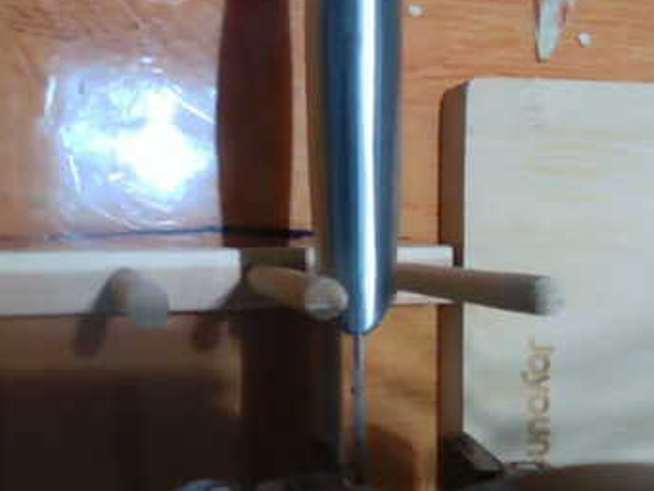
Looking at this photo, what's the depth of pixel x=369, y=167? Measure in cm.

19.3 centimetres

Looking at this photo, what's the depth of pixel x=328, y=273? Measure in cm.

19.7 centimetres

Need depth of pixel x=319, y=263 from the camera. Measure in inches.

7.8 inches

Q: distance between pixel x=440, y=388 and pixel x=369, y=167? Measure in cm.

12.7 centimetres

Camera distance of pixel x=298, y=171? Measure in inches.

11.4 inches

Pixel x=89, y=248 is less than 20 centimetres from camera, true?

no

